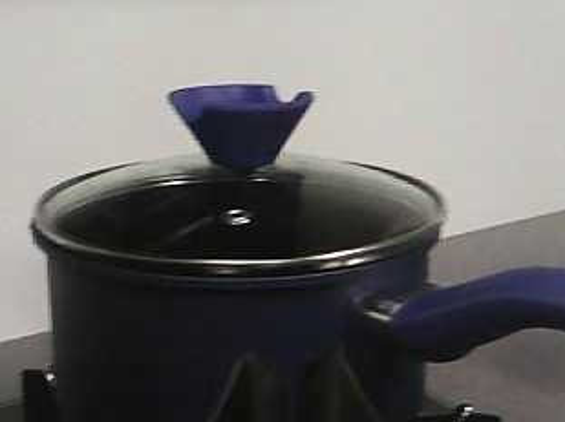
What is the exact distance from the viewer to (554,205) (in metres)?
0.948

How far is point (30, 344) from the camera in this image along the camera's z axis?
603mm

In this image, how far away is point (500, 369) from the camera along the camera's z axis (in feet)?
1.891

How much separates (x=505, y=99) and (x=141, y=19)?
1.304 ft

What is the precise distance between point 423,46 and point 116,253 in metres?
0.525

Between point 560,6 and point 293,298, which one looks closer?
point 293,298

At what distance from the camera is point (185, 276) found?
0.999 ft

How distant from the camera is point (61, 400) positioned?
14.23 inches

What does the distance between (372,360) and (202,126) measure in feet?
0.374

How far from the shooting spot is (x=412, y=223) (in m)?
0.345

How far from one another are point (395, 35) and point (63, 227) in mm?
478

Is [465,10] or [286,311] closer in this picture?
[286,311]

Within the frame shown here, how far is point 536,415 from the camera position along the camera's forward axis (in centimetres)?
52.0

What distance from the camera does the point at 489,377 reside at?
568mm

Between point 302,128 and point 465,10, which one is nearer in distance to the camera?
point 302,128

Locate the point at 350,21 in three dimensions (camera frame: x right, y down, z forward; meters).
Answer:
(0.055, -0.155, 0.729)

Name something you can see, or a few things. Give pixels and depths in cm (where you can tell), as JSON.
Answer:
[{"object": "glass lid", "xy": [238, 212]}, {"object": "blue cone knob", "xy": [242, 121], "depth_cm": 35.2}, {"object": "pot", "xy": [225, 340], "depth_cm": 31.0}]

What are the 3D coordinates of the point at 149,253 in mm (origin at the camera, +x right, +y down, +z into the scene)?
(-46, 15, 315)
